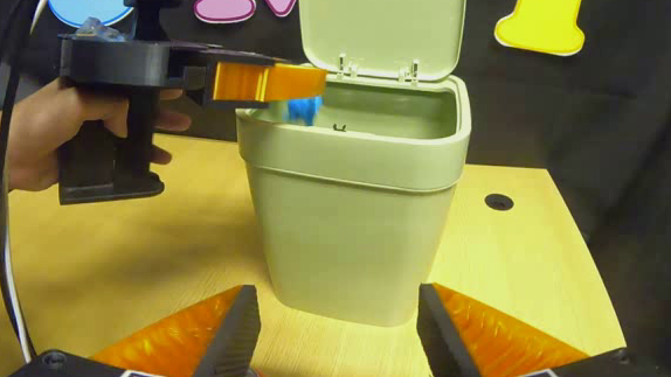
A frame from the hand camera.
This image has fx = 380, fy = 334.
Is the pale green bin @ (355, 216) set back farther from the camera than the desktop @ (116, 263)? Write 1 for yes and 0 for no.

0

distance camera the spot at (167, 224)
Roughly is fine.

562 mm

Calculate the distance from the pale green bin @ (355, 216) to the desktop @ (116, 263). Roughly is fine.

391 mm

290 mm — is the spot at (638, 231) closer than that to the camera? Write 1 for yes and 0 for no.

0

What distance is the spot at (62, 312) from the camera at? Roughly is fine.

377 mm

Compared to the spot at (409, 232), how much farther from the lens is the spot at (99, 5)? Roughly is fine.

223 mm

